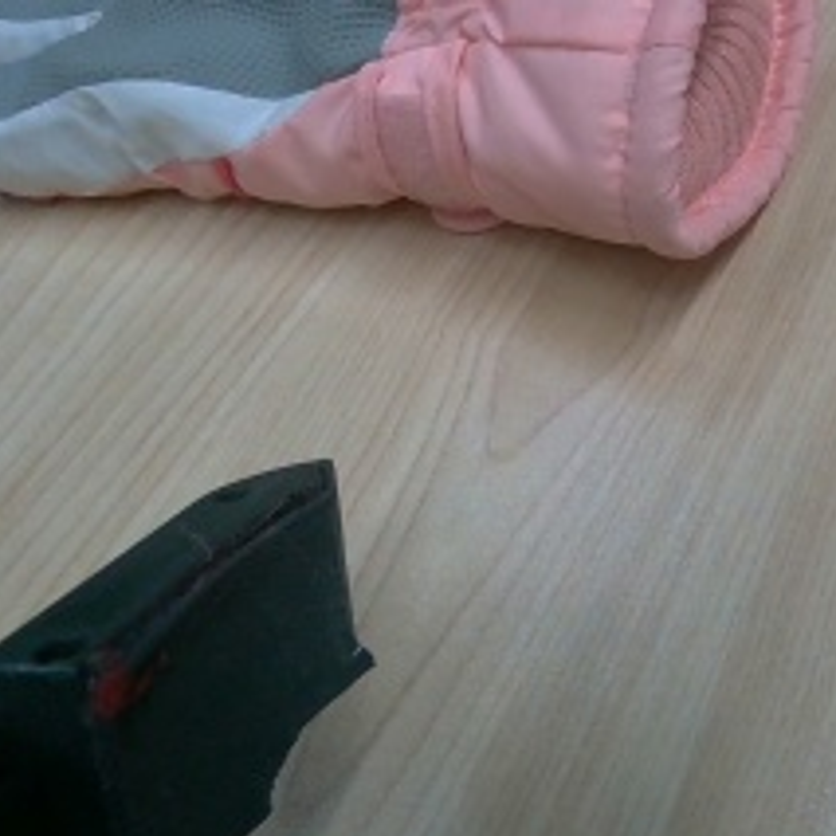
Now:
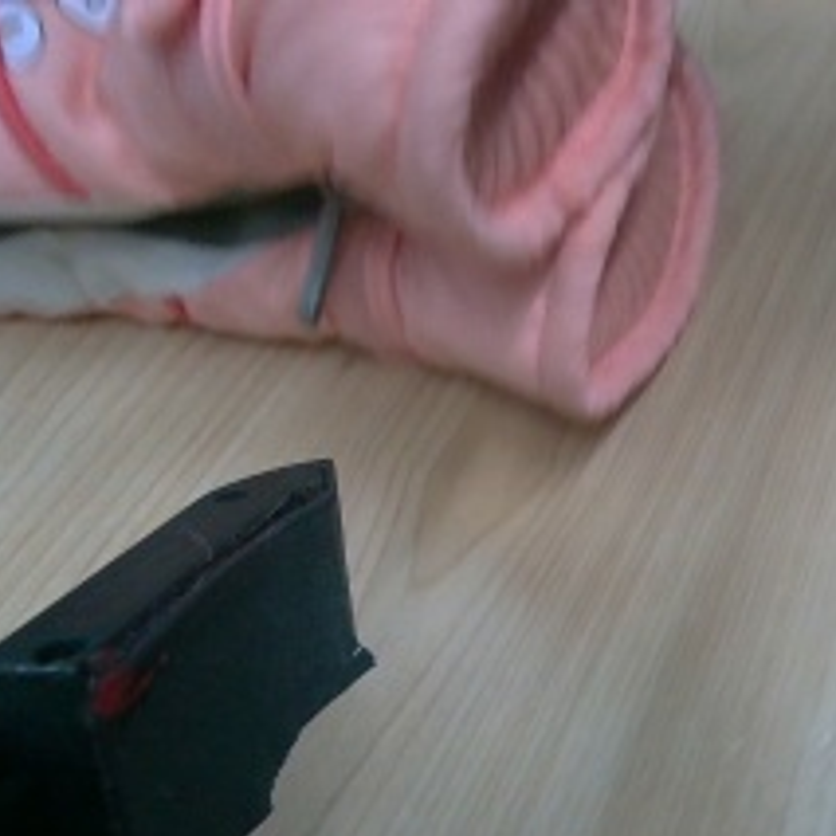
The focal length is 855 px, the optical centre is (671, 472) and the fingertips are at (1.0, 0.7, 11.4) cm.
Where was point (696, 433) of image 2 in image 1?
[799, 293]
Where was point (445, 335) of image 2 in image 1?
[519, 179]
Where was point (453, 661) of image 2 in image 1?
[532, 542]
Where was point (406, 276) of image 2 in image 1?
[474, 113]
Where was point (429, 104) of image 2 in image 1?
out of view
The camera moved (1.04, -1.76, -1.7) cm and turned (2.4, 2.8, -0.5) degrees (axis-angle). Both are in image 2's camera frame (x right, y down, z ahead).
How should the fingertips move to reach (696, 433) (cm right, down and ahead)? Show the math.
Same point in image 1: (799, 293)
Lens distortion: small
Without the rotation = (799, 293) rotated by (-2.4, -2.8, 0.5) degrees = (757, 332)
Shift in y = 332 − 433 = -101 px
Pixels from centre = 332 − 472 = -140 px
Depth = (focal length × move down − pixels from centre × move ahead) / shift = (855 × (-1.76) − (-140) × (-1.7)) / (-101) = (-1504.8 − 238) / (-101) = -1742.8 / (-101) = 17.3 cm
Right of the camera = (x − centre x) × depth / focal length = (696 − 671) × 17.3 / 855 = 0.5 cm
Down from the camera = (y − centre y) × depth / focal length = (433 − 472) × 17.3 / 855 = -0.8 cm
Offset = (right, down, depth) − fingertips = (0.5, -0.8, 17.3) − (1.0, 0.7, 11.4) = (-0.5, -1.5, 5.9) cm
Would the fingertips close on that exact spot? no
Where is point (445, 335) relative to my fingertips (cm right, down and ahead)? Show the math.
Same point in image 1: (519, 179)
Lens distortion: small
Without the rotation = (519, 179) rotated by (-2.4, -2.8, 0.5) degrees = (480, 214)
Shift in y = 214 − 335 = -121 px
Pixels from centre = 214 − 472 = -258 px
Depth = (focal length × move down − pixels from centre × move ahead) / shift = (855 × (-1.76) − (-258) × (-1.7)) / (-121) = (-1504.8 − 438.6) / (-121) = -1943.4 / (-121) = 16.1 cm
Right of the camera = (x − centre x) × depth / focal length = (445 − 671) × 16.1 / 855 = -4.3 cm
Down from the camera = (y − centre y) × depth / focal length = (335 − 472) × 16.1 / 855 = -2.6 cm
Offset = (right, down, depth) − fingertips = (-4.3, -2.6, 16.1) − (1.0, 0.7, 11.4) = (-5.3, -3.3, 4.7) cm
Would the fingertips close on that exact spot? no
